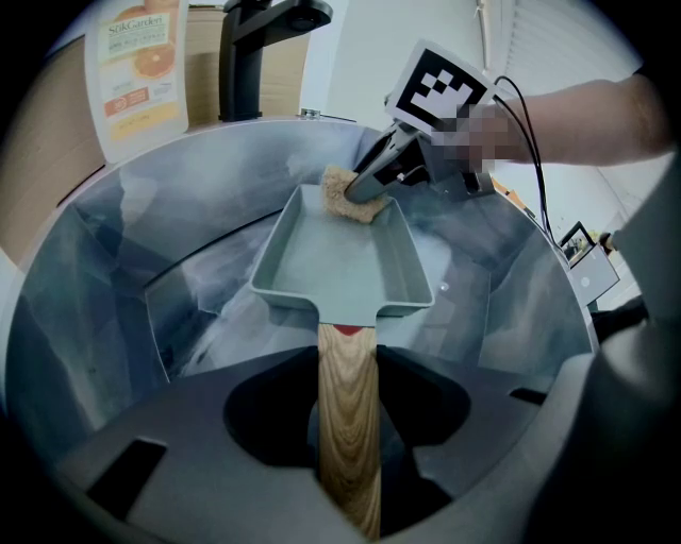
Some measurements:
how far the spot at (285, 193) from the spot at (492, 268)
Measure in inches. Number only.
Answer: 14.8
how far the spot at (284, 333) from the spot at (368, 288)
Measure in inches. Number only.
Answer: 3.9
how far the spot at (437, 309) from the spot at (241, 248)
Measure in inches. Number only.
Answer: 10.1
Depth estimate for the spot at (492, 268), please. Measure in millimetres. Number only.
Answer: 228
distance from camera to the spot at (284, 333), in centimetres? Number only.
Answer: 13.5
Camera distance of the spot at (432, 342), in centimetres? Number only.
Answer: 14.6
